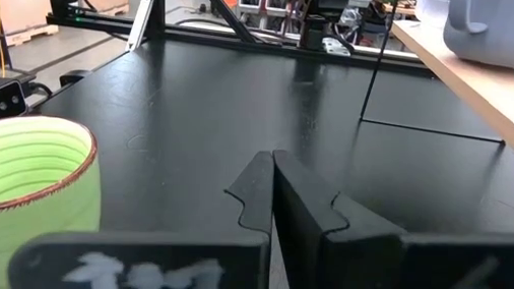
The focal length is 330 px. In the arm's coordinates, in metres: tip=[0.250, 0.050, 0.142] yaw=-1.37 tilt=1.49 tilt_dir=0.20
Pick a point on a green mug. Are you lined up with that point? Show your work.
Green mug: pixel (8, 188)
Where the gripper would land if it went straight down: below the picture
Error right in the picture ≈ -0.153 m
Error up in the picture ≈ 0.076 m
Picture right, in the arm's axes = (cos(yaw), sin(yaw)) = (cos(-1.37), sin(-1.37)) = (0.199, -0.980)
Picture up, in the arm's axes = (-sin(yaw), cos(yaw)) = (0.980, 0.199)
Move = error right × picture right + error up × picture up = -0.153 × (0.199, -0.980) + 0.076 × (0.980, 0.199) = (0.044, 0.165) m
New position = tip + move = (0.250, 0.050) + (0.044, 0.165) = (0.294, 0.215) m
Distance to move = √(0.044² + 0.165²) = 0.171 m
Lined up (within 0.02 m)? 0.171 ≥ 0.02, so no
